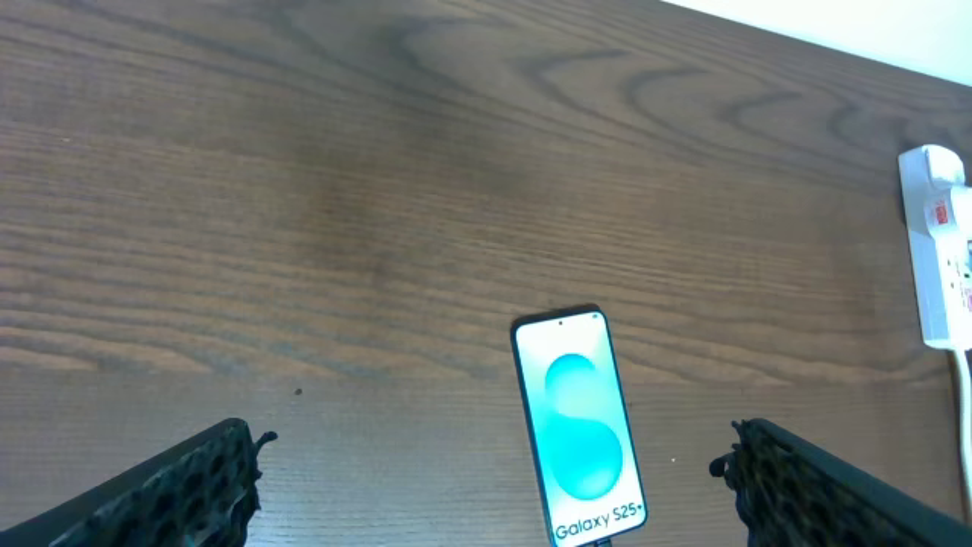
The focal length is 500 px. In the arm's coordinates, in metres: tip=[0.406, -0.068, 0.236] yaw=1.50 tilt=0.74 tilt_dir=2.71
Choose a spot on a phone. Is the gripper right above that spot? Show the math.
Phone: pixel (588, 477)
Where the gripper would land: (371, 405)
Offset right in the picture ~ 0.151 m
Offset up in the picture ~ -0.049 m
Picture right, in the arm's axes = (cos(yaw), sin(yaw)) = (cos(1.50), sin(1.50)) = (0.071, 0.997)
Picture up, in the arm's axes = (-sin(yaw), cos(yaw)) = (-0.997, 0.071)
Move = offset right * picture right + offset up * picture up = 0.151 * (0.071, 0.997) + (-0.049) * (-0.997, 0.071) = (0.060, 0.147) m
Target = tip + move = (0.406, -0.068) + (0.060, 0.147) = (0.466, 0.079) m
Length of the move = sqrt(0.060**2 + 0.147**2) = 0.159 m
Lined up (within 0.02 m)? 0.159 >= 0.02, so no
